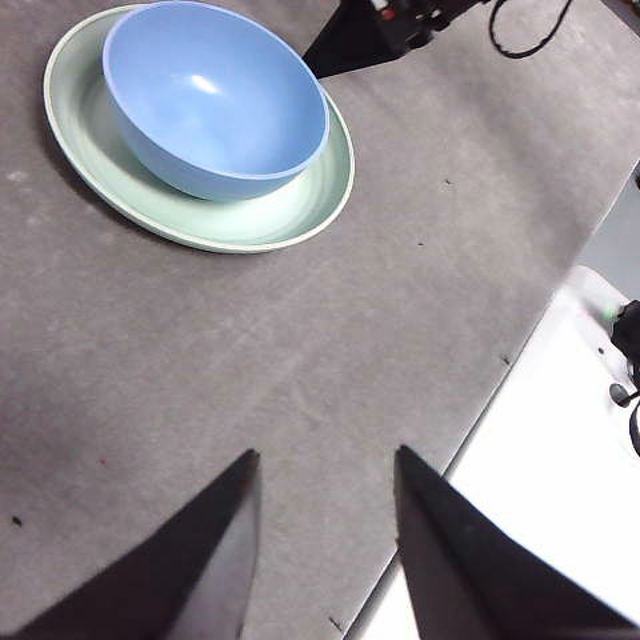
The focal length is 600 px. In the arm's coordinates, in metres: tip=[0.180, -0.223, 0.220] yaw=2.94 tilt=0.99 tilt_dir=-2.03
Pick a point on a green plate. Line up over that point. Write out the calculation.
Green plate: pixel (282, 222)
Where the gripper would land: (176, 612)
Gap right in the image ≈ 0.034 m
Gap up in the image ≈ 0.235 m
Image right, in the arm's axes = (cos(yaw), sin(yaw)) = (cos(2.94), sin(2.94)) = (-0.980, 0.200)
Image up, in the arm's axes = (-sin(yaw), cos(yaw)) = (-0.200, -0.980)
Move = gap right × image right + gap up × image up = 0.034 × (-0.980, 0.200) + 0.235 × (-0.200, -0.980) = (-0.080, -0.223) m
Goal = tip + move = (0.180, -0.223) + (-0.080, -0.223) = (0.100, -0.446) m
Distance to move = √((-0.080)² + (-0.223)²) = 0.237 m
Lined up to begin with (within 0.02 m)? 0.237 ≥ 0.02, so no
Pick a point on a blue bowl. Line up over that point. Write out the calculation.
Blue bowl: pixel (216, 96)
Where the gripper would land: (176, 612)
Gap right in the image ≈ -0.021 m, after correcting for the viewing angle (in raw pixels, the point is right of the landing spot)
Gap up in the image ≈ 0.319 m
Image right, in the arm's axes = (cos(yaw), sin(yaw)) = (cos(2.94), sin(2.94)) = (-0.980, 0.200)
Image up, in the arm's axes = (-sin(yaw), cos(yaw)) = (-0.200, -0.980)
Move = gap right × image right + gap up × image up = -0.021 × (-0.980, 0.200) + 0.319 × (-0.200, -0.980) = (-0.043, -0.317) m
Goal = tip + move = (0.180, -0.223) + (-0.043, -0.317) = (0.137, -0.540) m
Distance to move = √((-0.043)² + (-0.317)²) = 0.320 m
Lined up to begin with (within 0.02 m)? 0.320 ≥ 0.02, so no
